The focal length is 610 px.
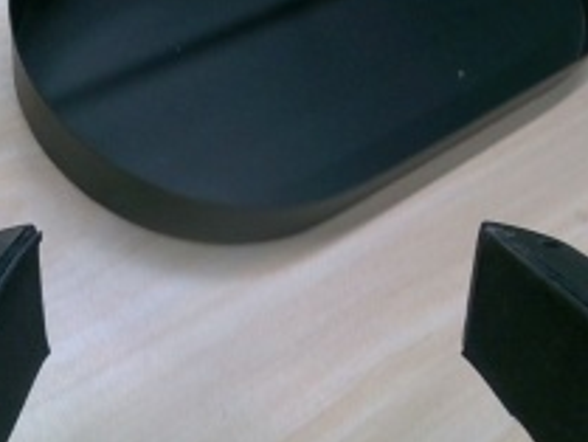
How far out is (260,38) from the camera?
0.253m

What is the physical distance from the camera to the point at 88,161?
18.0cm

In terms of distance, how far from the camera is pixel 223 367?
189 mm

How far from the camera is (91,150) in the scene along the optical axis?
0.572ft

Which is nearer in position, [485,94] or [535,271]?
[535,271]

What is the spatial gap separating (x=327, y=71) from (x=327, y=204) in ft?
0.265

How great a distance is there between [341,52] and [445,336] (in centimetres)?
12.4

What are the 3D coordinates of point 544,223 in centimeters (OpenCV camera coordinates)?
(9.8, 0.1, 26.3)

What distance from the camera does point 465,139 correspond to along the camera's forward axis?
25.8 cm

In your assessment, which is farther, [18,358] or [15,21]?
[15,21]

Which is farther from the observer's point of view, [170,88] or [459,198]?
[459,198]

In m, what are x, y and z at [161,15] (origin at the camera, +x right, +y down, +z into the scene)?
(-0.053, -0.083, 0.241)

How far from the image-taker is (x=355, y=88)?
0.259 metres

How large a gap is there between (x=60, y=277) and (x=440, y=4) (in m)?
0.218

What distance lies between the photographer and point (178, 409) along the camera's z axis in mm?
179

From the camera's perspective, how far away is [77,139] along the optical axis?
0.572ft

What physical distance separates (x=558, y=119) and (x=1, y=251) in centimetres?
26.9
